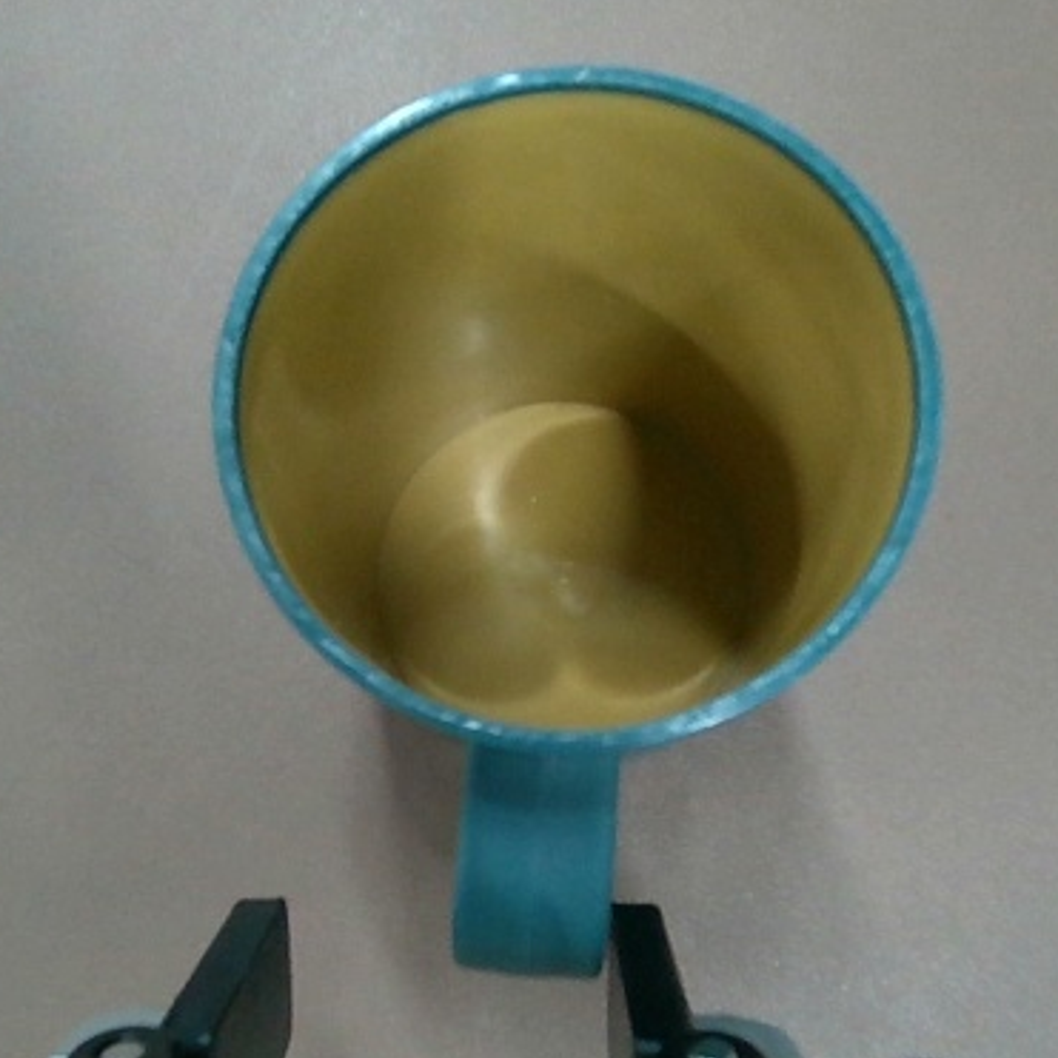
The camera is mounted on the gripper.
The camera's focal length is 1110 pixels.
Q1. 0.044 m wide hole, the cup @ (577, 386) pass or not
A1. No.

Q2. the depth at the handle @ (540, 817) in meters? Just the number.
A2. 0.143

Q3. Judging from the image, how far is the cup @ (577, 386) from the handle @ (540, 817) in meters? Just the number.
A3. 0.084

